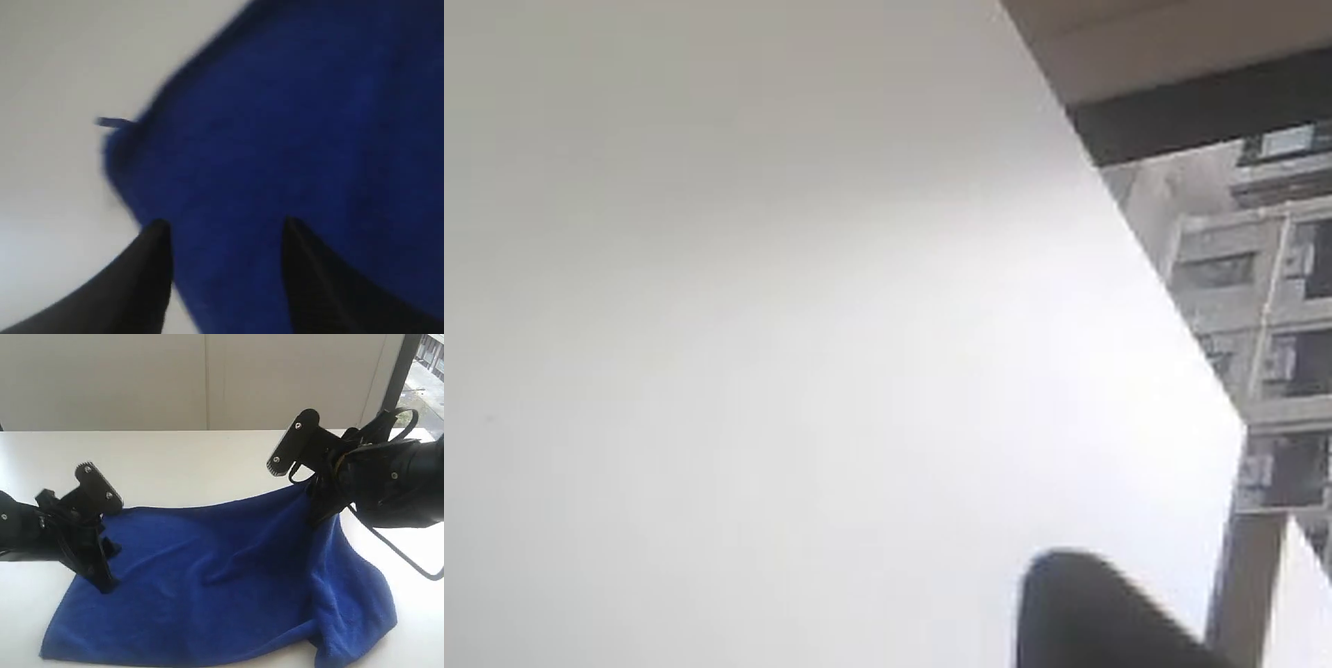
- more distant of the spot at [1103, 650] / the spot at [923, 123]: spot at [923, 123]
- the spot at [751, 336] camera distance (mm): 389
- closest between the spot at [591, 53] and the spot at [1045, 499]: spot at [591, 53]
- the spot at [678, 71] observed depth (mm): 379
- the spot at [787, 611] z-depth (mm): 387
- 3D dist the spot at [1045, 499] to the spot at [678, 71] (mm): 200
